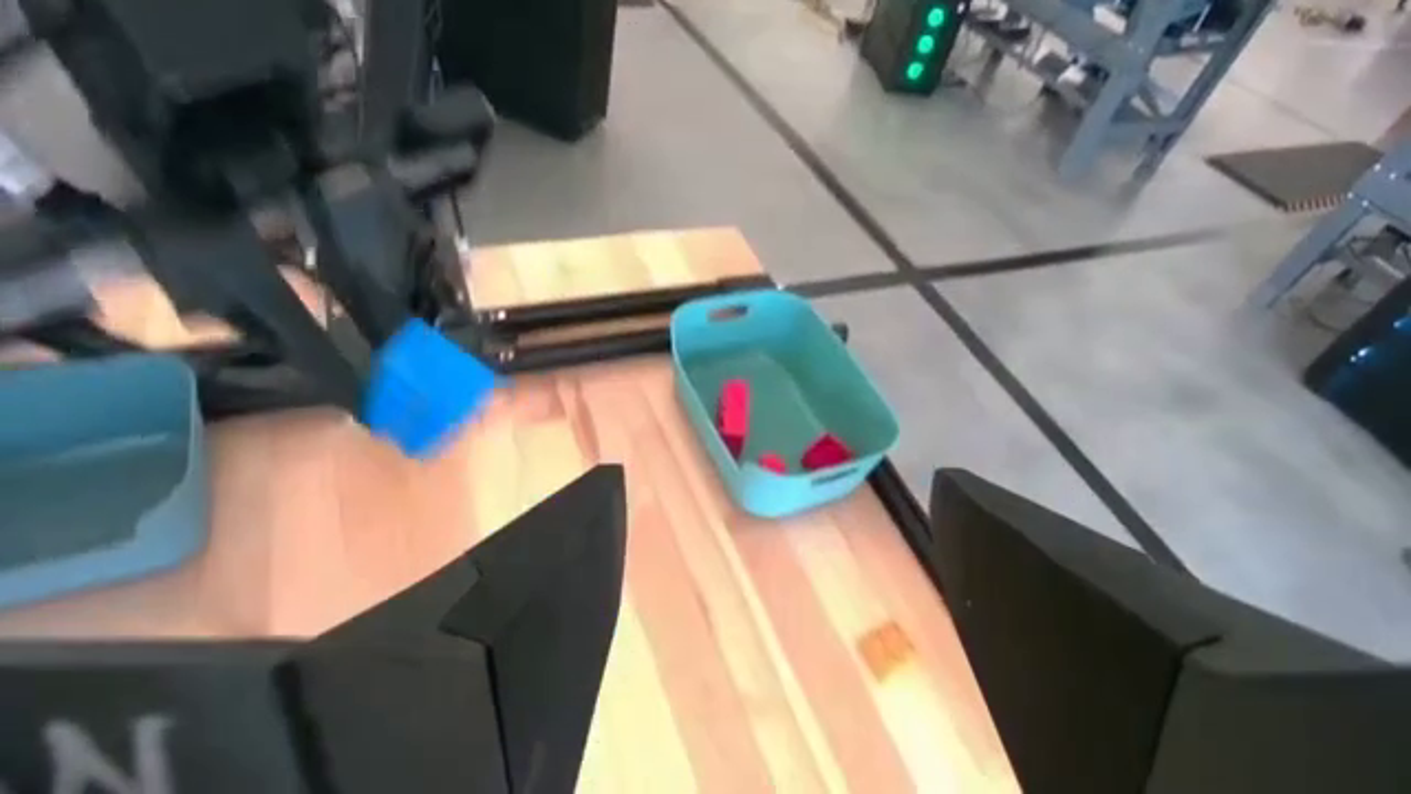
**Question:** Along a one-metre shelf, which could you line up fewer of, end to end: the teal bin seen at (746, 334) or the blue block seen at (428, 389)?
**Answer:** the teal bin

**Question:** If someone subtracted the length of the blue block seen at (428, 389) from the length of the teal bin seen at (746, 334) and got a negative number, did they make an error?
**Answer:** yes

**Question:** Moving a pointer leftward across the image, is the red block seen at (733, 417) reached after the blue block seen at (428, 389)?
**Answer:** no

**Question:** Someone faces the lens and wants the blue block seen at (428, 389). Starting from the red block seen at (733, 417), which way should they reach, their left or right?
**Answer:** right

